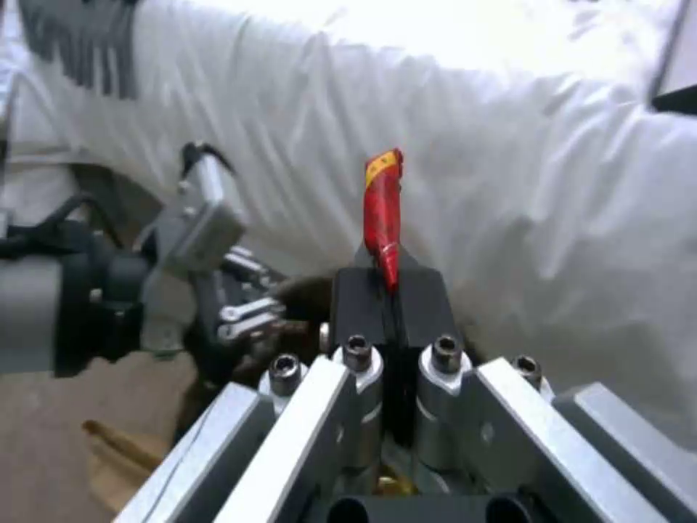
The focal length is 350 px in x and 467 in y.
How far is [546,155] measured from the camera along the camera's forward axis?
0.314 m

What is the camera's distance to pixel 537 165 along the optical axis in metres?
0.317

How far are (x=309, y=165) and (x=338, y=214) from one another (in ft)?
0.204

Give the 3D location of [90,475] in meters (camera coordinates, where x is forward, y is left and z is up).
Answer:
(0.664, 0.493, -0.307)

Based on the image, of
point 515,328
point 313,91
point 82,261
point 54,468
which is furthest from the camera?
point 54,468

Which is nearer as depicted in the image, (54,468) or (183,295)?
(183,295)

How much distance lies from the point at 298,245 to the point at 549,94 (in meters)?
0.345

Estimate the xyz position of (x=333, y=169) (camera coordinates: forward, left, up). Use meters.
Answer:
(0.444, 0.021, 0.085)

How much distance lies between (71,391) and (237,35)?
26.83 inches

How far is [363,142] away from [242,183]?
22.4cm

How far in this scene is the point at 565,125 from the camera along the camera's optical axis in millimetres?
310

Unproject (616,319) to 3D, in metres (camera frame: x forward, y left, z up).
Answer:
(0.286, -0.217, -0.036)

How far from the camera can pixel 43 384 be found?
75.6 centimetres

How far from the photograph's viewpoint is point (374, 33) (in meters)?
0.394

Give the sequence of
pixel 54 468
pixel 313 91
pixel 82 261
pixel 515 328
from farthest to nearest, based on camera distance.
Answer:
pixel 54 468, pixel 313 91, pixel 515 328, pixel 82 261

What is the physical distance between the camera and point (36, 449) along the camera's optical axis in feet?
2.225

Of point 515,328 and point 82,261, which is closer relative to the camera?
point 82,261

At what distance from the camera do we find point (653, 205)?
0.277 metres

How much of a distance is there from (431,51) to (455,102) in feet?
0.165

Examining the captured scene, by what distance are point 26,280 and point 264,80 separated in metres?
0.318

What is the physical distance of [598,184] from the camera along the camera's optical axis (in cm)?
29.5

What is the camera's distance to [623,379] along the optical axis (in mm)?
294

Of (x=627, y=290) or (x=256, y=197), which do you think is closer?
(x=627, y=290)
